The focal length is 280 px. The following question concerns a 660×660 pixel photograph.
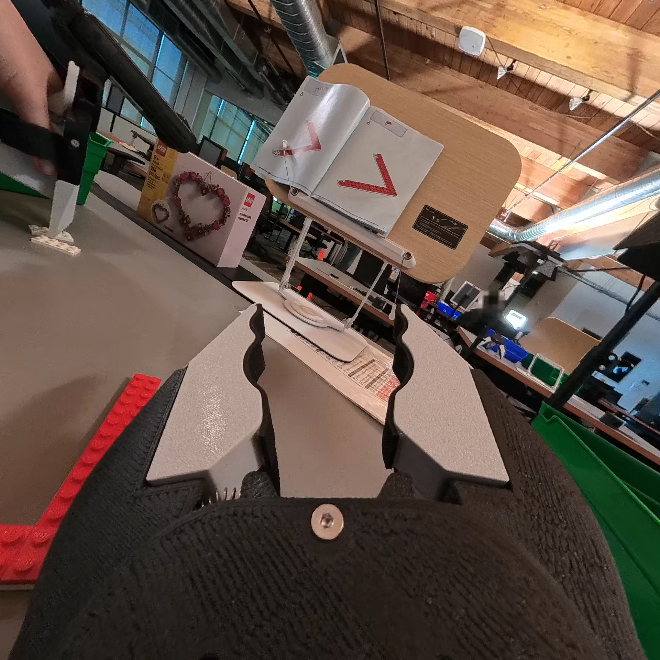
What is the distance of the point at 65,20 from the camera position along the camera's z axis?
222 mm

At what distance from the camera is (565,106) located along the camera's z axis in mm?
3232

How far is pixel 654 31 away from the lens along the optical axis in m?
2.179

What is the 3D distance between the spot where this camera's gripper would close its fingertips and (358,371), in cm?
24.5

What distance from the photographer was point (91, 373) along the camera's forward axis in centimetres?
17.6

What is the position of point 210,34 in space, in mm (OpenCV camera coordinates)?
(-1998, -4956, 4645)

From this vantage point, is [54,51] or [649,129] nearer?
[54,51]

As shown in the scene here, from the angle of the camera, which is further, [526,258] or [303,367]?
[526,258]

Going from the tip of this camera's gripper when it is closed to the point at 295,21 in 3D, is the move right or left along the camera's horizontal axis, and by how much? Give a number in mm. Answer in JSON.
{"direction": "left", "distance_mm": 378}

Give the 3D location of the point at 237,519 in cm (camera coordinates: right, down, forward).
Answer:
(-1.7, 3.5, 5.1)

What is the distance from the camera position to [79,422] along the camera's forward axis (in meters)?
0.147

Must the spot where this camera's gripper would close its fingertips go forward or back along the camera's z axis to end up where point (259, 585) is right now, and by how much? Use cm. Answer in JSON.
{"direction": "back", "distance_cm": 11.0}

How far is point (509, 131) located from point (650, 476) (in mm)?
4718

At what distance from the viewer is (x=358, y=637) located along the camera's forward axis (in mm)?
38

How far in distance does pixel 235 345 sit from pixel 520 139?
505.6cm

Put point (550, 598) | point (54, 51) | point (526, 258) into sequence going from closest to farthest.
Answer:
point (550, 598) → point (54, 51) → point (526, 258)

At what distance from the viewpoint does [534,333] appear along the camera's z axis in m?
1.545

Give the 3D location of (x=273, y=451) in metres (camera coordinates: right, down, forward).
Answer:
(-0.039, 0.083, 0.190)

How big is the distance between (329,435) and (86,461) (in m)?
0.161

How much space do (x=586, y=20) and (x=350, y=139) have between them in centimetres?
363.9

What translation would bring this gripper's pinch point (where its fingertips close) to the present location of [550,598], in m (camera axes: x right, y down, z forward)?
(0.033, 0.054, -0.112)

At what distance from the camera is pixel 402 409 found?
0.077 meters

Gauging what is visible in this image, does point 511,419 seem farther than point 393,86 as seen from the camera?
No

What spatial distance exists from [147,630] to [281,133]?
52.4 cm

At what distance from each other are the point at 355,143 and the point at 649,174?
377.9 cm

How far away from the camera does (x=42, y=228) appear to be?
28.9 cm

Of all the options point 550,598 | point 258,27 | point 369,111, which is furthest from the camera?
point 258,27
